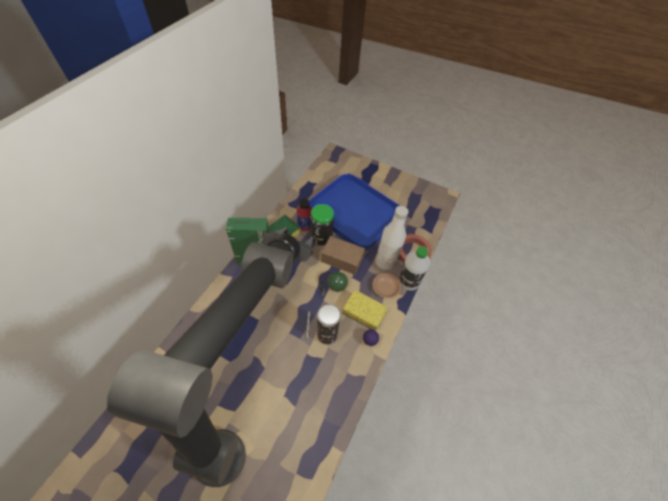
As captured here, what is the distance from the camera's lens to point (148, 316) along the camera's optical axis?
3.856ft

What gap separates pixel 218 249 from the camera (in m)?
1.396

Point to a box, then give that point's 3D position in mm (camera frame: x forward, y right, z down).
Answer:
(342,255), at (1008, 25, 13)

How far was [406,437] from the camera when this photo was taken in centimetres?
143.9

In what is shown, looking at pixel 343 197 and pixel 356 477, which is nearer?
pixel 343 197

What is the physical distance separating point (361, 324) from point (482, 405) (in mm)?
929

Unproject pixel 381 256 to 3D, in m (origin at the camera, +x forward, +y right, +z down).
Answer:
(1.008, 0.134, 0.016)

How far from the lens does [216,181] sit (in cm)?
119.8

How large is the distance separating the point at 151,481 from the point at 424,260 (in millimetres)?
774

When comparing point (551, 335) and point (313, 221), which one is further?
point (551, 335)

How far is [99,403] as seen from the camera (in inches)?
44.68

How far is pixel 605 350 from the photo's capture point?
1692 millimetres

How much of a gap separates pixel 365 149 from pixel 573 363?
5.492ft

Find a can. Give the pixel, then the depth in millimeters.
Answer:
(328,324), 804 millimeters

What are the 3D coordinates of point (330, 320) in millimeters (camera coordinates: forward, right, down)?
(807, -8, 159)

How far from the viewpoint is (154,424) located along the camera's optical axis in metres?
0.398

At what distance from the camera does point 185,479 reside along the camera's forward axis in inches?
29.04

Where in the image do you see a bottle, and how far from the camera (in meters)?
[304,214], 1.049 meters

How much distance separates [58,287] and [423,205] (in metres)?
1.034

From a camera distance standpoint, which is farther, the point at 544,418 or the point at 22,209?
the point at 544,418

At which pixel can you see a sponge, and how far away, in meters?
(364,310), 0.935 meters
